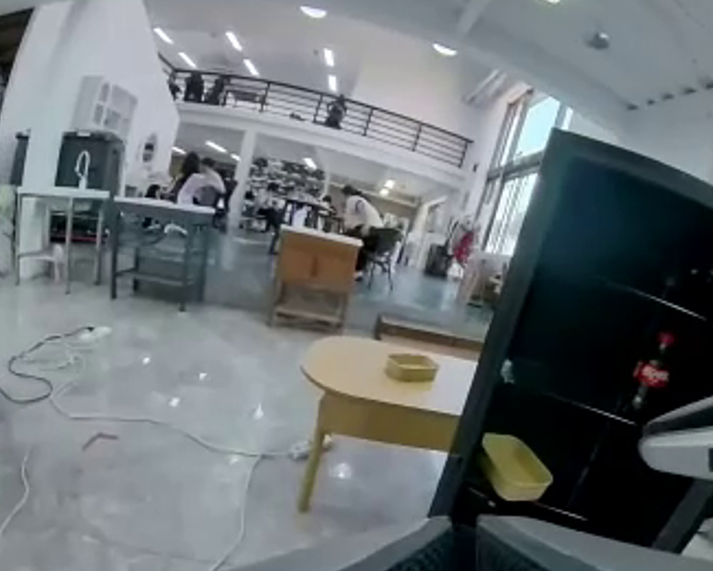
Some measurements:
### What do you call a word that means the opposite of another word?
An antonym

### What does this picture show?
A bright, two-level workshop-like room with tables, people in the background, cables on a shiny floor, and a dark shelf unit holding a bottle and a yellow container on the right.

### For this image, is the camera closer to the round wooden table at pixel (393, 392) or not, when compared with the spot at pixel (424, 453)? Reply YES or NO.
YES

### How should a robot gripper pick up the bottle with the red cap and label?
Grip it gently around its body and keep it upright while lifting.

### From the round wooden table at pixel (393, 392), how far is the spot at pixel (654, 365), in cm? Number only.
64.0

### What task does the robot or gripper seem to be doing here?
It seems to be handling items at the dark shelf unit, perhaps picking up or placing one.

